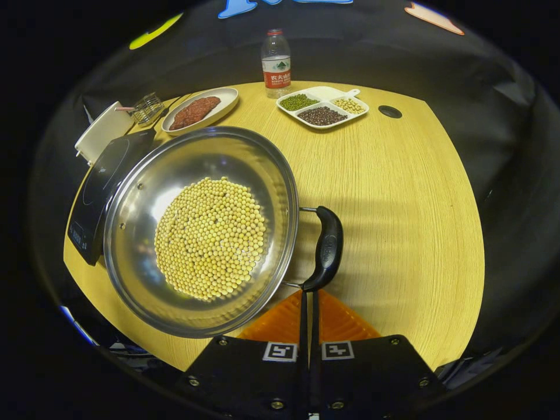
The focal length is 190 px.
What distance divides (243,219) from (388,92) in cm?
53.6

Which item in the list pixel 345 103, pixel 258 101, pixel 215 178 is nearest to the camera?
pixel 215 178

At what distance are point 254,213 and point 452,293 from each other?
29.0 centimetres

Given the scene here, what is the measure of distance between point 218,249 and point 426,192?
11.88 inches

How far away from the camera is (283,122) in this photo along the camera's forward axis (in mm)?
327

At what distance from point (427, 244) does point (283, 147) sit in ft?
0.891

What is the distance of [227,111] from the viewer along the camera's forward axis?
351 millimetres

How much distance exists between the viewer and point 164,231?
0.778 feet

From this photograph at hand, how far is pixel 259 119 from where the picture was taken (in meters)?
0.346

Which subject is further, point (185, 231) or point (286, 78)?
point (286, 78)

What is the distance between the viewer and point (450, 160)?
23.1 cm

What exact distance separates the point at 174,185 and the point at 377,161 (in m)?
0.320

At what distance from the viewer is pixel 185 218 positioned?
9.47 inches

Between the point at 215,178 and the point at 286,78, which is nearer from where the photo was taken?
the point at 215,178

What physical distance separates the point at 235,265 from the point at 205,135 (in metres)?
0.196

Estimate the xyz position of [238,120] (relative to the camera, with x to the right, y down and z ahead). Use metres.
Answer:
(-0.097, -0.219, 0.358)

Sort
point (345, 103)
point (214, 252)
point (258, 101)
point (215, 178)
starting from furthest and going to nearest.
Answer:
point (258, 101) → point (345, 103) → point (215, 178) → point (214, 252)

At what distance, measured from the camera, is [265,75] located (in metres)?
0.321

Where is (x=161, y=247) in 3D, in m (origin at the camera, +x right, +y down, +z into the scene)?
(-0.174, 0.059, 0.228)

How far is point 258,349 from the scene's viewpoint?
6.4 cm

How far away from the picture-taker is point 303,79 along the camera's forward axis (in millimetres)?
419

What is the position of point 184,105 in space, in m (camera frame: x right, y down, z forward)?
(-0.291, -0.336, 0.408)

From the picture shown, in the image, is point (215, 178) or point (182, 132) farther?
point (182, 132)
